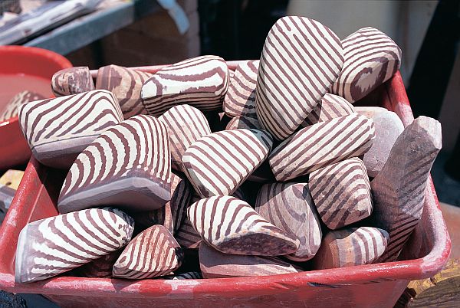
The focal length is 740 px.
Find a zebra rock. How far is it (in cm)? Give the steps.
Position in the image: (405, 182)
Edge pixels: (381, 260), (424, 116)
Span in the image = √((424 − 381)² + (260 − 116)²) = 150 px
Actual span ≈ 14.0 cm
Distance = focal length × actual span ÷ span in the image = 740 × 14.0 ÷ 150 = 69.1 cm
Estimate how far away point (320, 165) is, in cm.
74.2
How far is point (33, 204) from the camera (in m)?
0.780
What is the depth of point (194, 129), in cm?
79.3
